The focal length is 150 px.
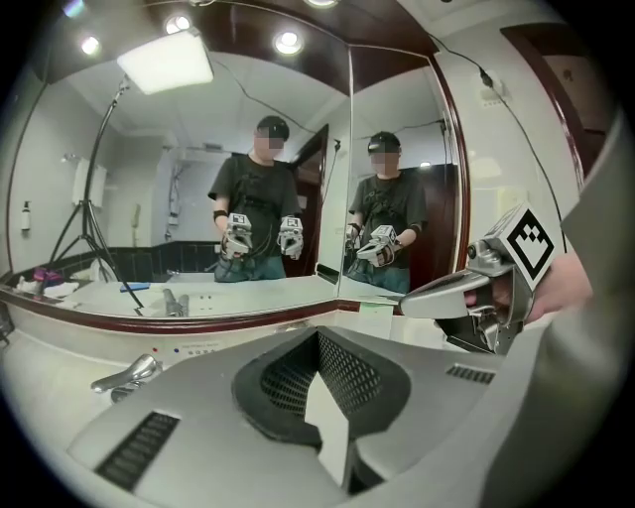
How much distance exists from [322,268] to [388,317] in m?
0.659

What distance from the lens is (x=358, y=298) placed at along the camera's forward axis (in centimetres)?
41.2

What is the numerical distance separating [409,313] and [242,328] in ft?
1.046

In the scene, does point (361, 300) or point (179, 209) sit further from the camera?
point (179, 209)

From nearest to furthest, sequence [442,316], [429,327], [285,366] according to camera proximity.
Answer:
1. [285,366]
2. [442,316]
3. [429,327]

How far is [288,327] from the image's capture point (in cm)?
33.6

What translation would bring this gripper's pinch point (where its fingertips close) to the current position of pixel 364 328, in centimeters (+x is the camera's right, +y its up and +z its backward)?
(12.9, -15.6, -25.8)

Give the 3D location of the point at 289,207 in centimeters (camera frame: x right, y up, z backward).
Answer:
(-15.1, 27.0, -88.1)

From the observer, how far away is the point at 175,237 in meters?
1.674

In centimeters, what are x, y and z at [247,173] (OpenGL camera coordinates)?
(-38.6, 46.0, -76.8)

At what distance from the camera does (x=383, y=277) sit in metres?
0.890

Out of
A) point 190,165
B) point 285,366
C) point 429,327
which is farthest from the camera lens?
point 190,165

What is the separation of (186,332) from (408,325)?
554 mm

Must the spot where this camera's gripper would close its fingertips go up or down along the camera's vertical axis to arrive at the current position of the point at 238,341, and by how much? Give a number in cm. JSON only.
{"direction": "down", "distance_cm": 15.2}

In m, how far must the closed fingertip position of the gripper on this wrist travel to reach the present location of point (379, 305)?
0.328

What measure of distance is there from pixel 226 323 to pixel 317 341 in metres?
0.273

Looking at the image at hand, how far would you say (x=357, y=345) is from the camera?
0.241 feet

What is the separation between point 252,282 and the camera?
0.873 m

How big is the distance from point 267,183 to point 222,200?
0.279 m

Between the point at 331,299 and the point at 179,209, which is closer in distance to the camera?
the point at 331,299

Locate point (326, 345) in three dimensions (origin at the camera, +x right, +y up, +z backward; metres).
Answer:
(0.009, -0.062, -0.089)

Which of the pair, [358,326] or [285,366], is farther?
[358,326]

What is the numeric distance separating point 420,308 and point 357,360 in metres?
0.119

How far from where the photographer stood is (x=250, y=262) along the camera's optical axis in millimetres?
871

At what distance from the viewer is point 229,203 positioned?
30.88 inches

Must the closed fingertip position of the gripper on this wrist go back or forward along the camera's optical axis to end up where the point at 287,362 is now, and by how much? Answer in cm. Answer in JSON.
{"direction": "back", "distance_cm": 4.3}

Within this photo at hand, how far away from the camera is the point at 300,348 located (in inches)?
3.20
